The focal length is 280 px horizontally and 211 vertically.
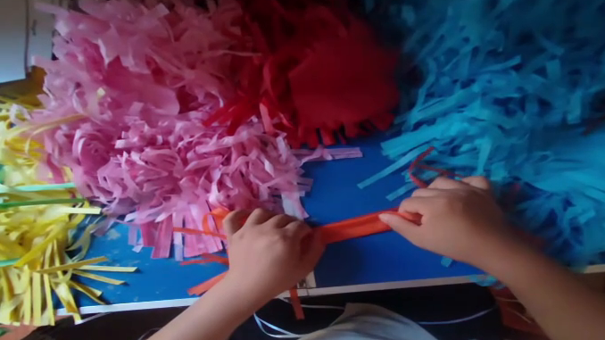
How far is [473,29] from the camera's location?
0.284 m

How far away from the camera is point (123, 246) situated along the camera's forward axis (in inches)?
13.67

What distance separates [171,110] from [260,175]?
0.528 feet

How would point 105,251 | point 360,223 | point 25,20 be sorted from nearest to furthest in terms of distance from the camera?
point 360,223
point 105,251
point 25,20

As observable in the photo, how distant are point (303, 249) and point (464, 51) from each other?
11.84 inches

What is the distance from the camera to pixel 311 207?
1.103ft

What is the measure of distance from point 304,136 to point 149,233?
0.252m

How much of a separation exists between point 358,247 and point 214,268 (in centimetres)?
18.0

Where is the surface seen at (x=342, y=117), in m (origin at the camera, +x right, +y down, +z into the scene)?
(0.047, -0.078, 0.348)

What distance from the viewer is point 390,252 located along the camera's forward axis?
0.300 m

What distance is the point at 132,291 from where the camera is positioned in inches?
12.88

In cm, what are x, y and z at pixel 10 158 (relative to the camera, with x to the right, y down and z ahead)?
(-35.1, -1.6, 35.0)

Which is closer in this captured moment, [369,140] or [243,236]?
[243,236]

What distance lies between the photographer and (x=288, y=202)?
0.342 m

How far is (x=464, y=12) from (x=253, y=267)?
14.10 inches

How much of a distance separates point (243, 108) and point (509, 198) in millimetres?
324

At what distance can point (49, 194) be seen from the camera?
0.366 meters

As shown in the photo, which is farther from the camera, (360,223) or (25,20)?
(25,20)

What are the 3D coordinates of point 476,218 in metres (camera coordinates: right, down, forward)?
(0.156, 0.057, 0.244)

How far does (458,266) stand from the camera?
293mm

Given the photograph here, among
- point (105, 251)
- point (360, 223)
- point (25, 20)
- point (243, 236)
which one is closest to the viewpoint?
point (243, 236)

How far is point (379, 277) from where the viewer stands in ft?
0.973
